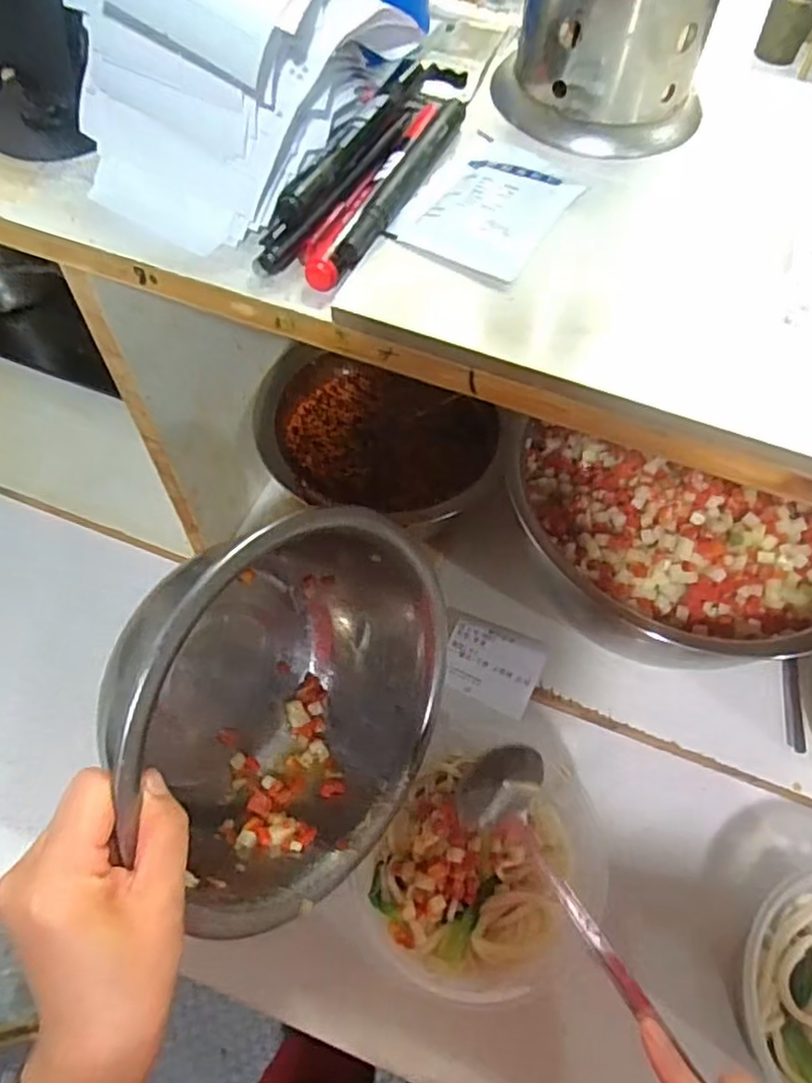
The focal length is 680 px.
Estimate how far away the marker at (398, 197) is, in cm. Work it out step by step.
Edges: (462, 101), (337, 269)
Actual size across the line of sight ≈ 10.2 cm
Apparent size = √((462 − 337)² + (269 − 101)²) = 209 px
Distance = focal length × actual size / apparent size = 680 × 10.2 / 209 = 33.2 cm
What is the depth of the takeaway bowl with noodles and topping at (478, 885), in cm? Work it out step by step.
Edges: (470, 745), (470, 1005)
Actual size across the line of sight ≈ 18.1 cm
Apparent size = 1005 − 745 = 260 px
Distance = focal length × actual size / apparent size = 680 × 18.1 / 260 = 47.3 cm
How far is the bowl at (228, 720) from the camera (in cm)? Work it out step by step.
Edges: (268, 524), (266, 931)
Actual size across the line of sight ≈ 24.0 cm
Apparent size = √((268 − 266)² + (931 − 524)²) = 407 px
Distance = focal length × actual size / apparent size = 680 × 24.0 / 407 = 40.1 cm
